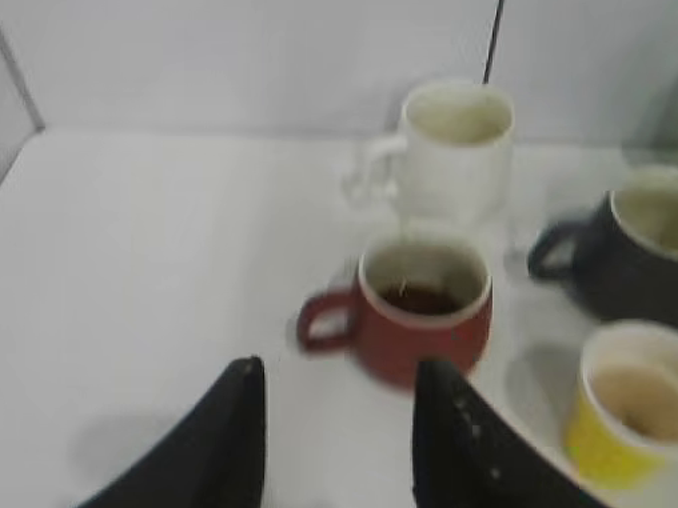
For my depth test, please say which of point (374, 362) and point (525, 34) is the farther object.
point (525, 34)

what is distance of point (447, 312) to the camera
0.435 m

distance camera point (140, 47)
0.525 m

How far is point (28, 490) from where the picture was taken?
0.381 m

